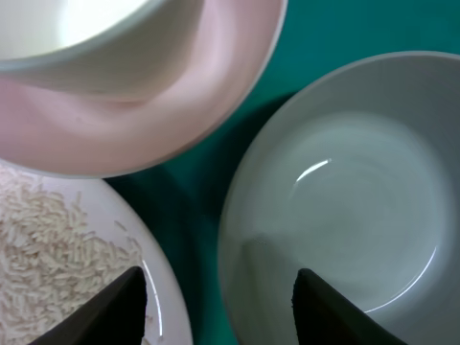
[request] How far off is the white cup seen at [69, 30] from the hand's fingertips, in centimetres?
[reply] Roughly 12.1 centimetres.
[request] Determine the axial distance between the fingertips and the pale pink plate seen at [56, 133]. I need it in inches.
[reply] The pale pink plate seen at [56, 133] is 1.6 inches ahead.
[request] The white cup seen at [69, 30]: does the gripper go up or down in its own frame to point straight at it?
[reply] In the gripper's frame, pointing straight at the white cup seen at [69, 30] requires the gripper to move up.
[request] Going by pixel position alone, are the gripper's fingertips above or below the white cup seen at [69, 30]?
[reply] In the 2D image, the gripper's fingertips are below the white cup seen at [69, 30].
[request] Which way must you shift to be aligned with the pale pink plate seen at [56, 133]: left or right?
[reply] Looks like left.
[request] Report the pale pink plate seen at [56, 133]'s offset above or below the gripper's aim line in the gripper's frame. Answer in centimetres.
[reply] The up/down offset of the pale pink plate seen at [56, 133] from the tool axis, in the tool frame, is 3.5 centimetres up.
